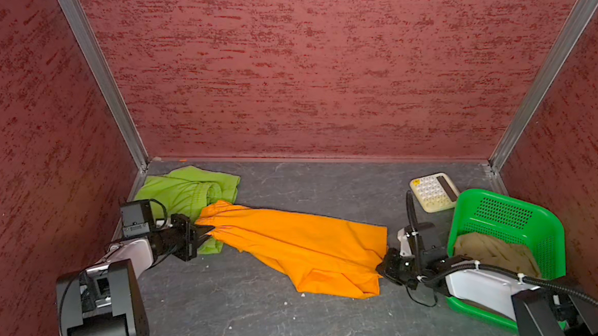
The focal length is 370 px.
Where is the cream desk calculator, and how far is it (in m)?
(435, 193), 1.139 m
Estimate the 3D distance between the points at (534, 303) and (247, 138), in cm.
94.4
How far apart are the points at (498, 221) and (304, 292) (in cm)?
60.4
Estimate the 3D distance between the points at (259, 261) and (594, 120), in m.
0.885
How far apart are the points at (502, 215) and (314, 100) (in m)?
0.634
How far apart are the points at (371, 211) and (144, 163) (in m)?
0.782
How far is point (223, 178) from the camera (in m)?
1.175
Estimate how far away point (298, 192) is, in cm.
116.6
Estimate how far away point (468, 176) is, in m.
1.221
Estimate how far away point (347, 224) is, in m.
1.070
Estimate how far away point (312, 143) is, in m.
1.234
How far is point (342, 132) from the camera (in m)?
1.198
